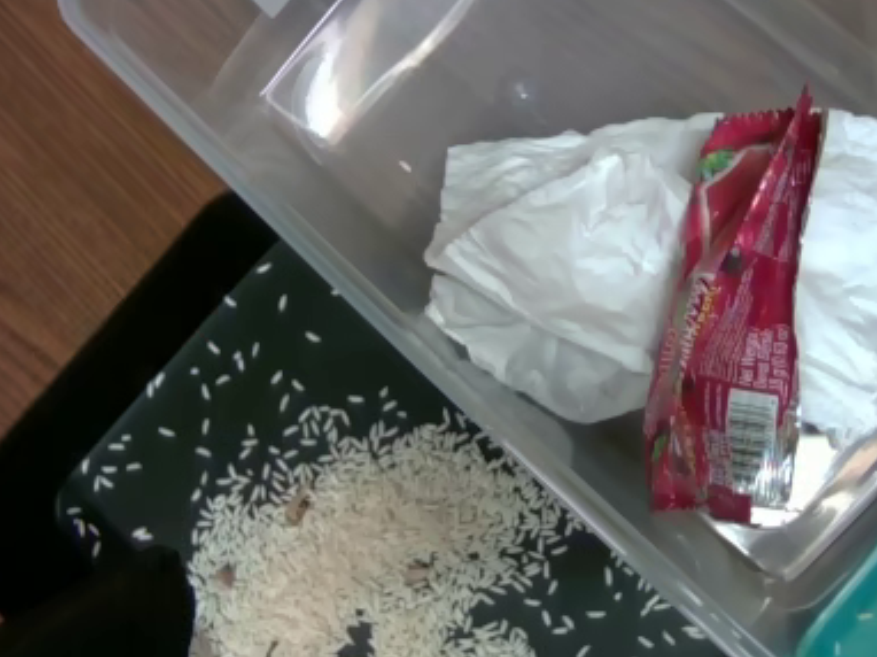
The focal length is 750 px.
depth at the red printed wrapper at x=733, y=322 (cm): 24
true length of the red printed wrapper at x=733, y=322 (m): 0.13
